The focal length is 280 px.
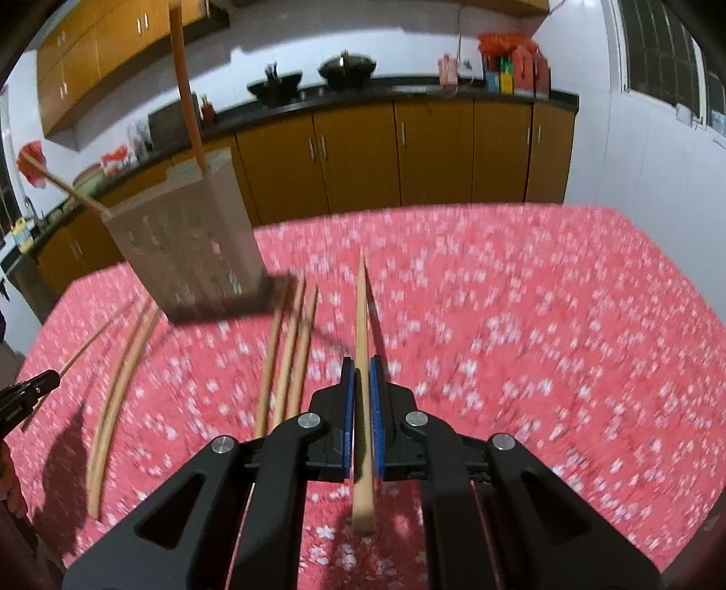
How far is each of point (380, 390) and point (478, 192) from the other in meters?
1.617

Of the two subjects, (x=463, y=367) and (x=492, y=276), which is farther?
(x=492, y=276)

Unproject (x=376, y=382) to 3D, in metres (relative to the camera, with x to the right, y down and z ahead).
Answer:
(0.005, 0.032, 0.098)

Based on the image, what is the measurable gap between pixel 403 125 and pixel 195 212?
1275 millimetres

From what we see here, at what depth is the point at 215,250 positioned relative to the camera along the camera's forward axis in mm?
211

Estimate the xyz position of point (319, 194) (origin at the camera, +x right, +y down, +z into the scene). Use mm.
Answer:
(-221, -515, 1358)

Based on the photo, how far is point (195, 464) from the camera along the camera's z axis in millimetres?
51

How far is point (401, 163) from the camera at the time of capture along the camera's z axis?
4.242 feet

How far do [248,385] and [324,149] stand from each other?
1271 millimetres

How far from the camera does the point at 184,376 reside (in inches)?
8.21

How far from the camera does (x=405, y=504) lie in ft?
0.418

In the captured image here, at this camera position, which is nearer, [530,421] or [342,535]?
[342,535]

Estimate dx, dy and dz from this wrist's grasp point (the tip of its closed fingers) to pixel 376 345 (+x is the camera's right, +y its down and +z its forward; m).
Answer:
(0.010, 0.004, 0.090)

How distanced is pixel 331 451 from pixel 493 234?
0.333 meters

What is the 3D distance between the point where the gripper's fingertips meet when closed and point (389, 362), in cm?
8.0

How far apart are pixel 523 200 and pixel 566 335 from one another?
1655 mm

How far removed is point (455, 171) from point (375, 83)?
805 mm

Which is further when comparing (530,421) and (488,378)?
(488,378)

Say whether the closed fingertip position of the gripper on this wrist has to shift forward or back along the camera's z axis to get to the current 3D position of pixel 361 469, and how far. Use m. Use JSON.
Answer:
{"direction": "back", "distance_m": 0.055}

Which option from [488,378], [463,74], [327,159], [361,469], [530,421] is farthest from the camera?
[463,74]

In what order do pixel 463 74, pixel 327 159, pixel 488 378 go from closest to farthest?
pixel 488 378 < pixel 327 159 < pixel 463 74

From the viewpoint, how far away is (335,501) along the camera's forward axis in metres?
0.133

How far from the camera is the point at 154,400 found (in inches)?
7.48

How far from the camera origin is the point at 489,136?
3.961 feet

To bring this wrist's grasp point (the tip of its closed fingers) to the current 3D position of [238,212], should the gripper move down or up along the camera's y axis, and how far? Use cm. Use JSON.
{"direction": "up", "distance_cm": 10.9}

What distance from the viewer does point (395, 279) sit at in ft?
0.906

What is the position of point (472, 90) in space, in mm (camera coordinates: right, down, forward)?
(597, -1110, 1132)
